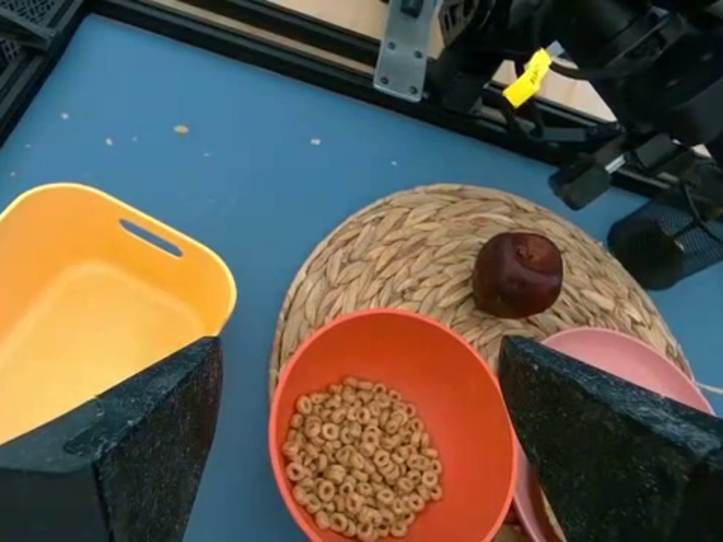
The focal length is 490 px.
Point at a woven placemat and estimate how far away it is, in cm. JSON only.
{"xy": [393, 258], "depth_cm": 41.3}
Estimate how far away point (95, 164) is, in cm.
39.2
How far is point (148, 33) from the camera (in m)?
0.458
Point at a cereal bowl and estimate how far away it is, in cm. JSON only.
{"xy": [384, 347], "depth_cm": 32.9}
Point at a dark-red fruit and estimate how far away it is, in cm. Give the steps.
Position in the image: (518, 270)
Edges: (473, 275), (562, 275)
Span in pixels = 562 − 473 = 89 px
True span ≈ 6.2 cm
Distance from the camera = focal length × true span / span in pixels = 490 × 6.2 / 89 = 34.1 cm
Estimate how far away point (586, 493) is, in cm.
7.8
